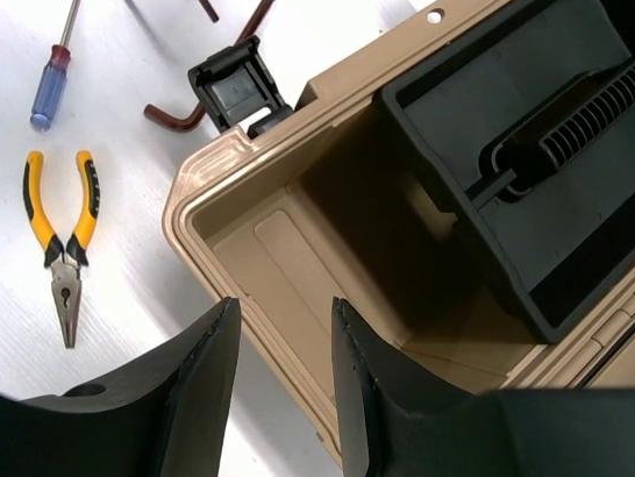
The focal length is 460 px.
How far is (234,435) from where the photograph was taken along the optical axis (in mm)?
397

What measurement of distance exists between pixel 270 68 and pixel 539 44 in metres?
0.24

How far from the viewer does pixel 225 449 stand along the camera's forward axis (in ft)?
1.29

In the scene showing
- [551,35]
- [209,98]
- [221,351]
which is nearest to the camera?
[221,351]

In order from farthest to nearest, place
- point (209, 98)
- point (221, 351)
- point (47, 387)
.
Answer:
point (47, 387) > point (209, 98) > point (221, 351)

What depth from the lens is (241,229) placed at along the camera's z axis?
16.60 inches

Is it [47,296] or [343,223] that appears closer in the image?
[47,296]

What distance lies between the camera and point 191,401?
8.5 cm

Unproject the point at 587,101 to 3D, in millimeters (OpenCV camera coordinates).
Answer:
(190, -96, 327)

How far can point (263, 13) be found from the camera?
0.45m

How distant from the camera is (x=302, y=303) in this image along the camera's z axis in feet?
1.41

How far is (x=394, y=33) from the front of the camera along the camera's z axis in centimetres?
29.5

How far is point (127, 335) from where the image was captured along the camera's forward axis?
384 millimetres

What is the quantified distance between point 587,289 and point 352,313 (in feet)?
0.86

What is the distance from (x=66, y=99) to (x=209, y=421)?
390 millimetres

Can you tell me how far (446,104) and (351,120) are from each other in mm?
92

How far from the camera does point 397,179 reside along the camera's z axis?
468 millimetres

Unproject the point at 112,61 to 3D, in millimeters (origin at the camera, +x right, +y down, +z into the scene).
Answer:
(-186, -161, 412)

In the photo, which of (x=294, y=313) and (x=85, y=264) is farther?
(x=294, y=313)

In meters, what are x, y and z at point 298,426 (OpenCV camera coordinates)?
(-0.018, 0.174, 0.413)

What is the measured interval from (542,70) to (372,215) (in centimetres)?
18.9

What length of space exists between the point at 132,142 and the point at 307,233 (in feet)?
0.59

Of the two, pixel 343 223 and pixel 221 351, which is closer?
pixel 221 351
